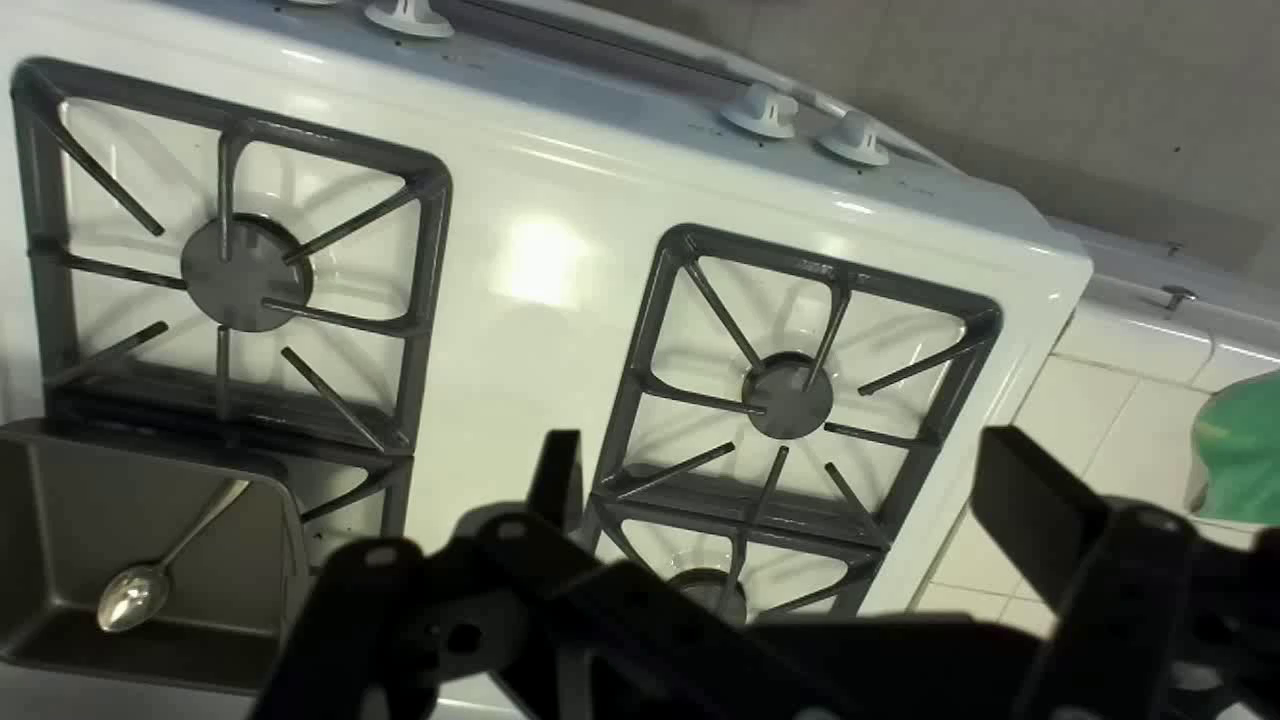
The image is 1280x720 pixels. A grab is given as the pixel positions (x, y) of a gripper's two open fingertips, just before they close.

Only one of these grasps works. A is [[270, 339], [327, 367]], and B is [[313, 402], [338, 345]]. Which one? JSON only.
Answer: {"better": "B", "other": "finger_hits_object"}

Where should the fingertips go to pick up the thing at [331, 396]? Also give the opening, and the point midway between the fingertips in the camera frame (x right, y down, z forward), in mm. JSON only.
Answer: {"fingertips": [[305, 387], [347, 362]], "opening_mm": 39, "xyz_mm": [-230, 7, 530]}

